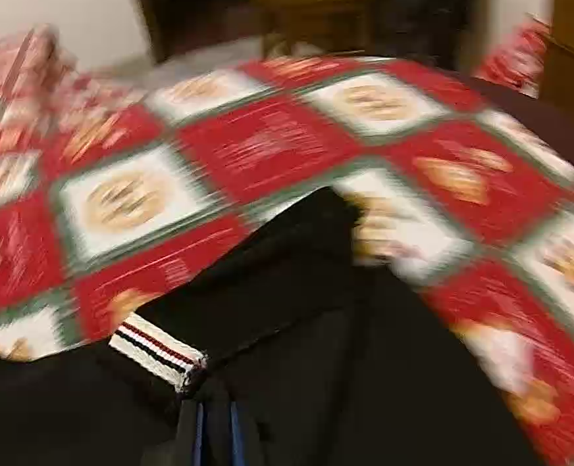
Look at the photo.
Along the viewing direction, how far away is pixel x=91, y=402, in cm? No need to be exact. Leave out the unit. 13
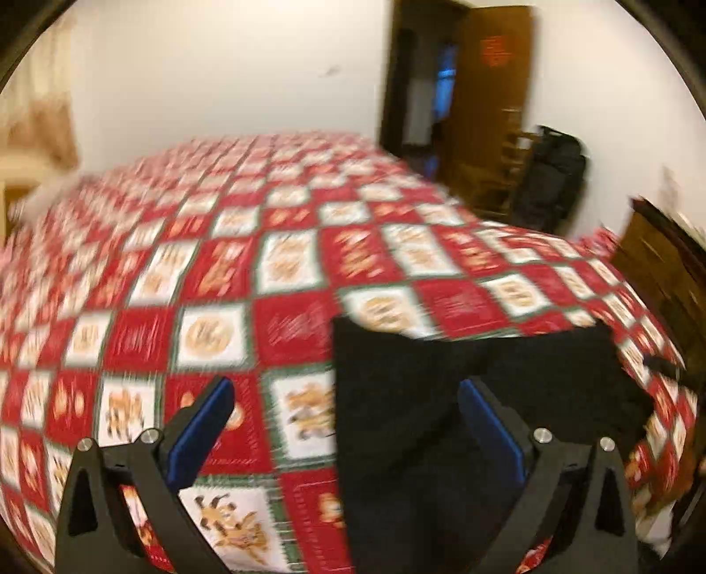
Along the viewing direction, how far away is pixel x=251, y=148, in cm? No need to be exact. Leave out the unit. 93
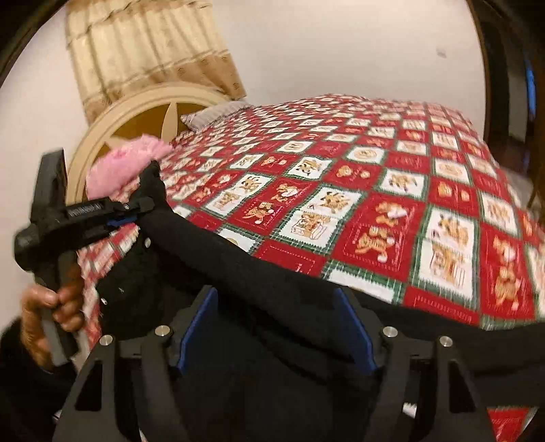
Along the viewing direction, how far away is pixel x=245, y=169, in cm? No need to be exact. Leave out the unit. 49
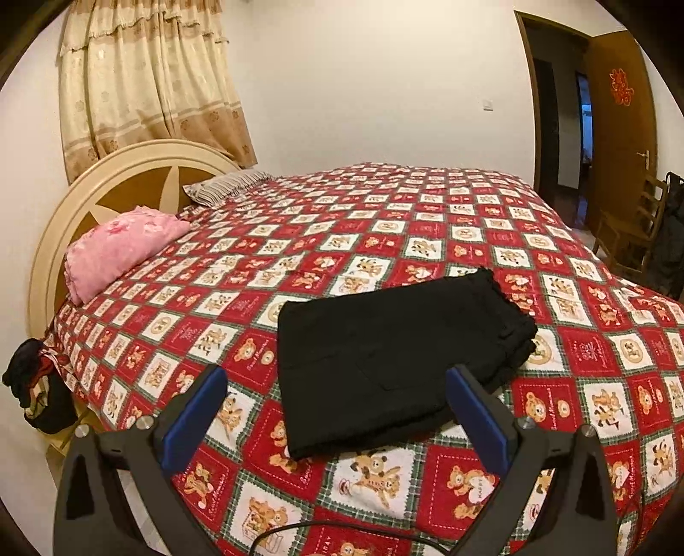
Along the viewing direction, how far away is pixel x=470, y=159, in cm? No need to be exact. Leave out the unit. 179
